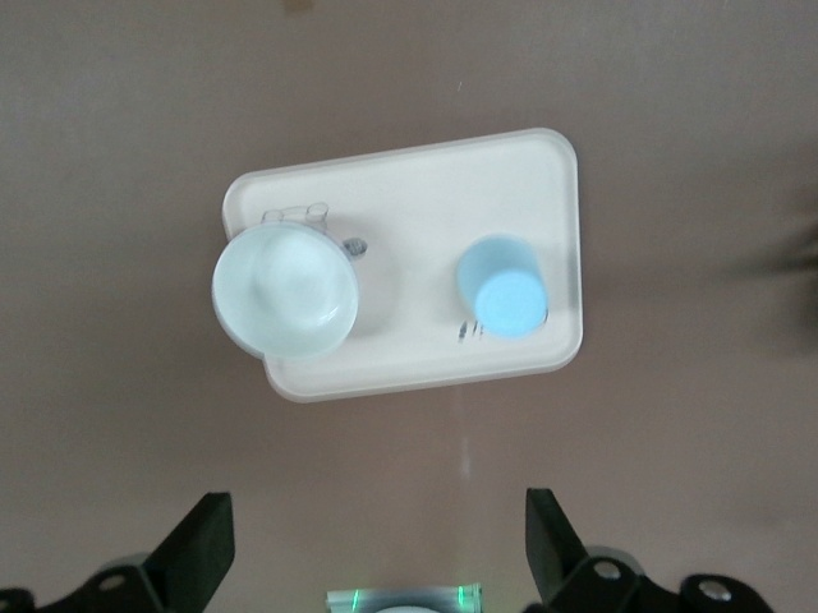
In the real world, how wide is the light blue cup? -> 6.2 cm.
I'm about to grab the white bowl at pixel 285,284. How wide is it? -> 12.0 cm.
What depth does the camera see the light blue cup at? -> 36.5 cm.
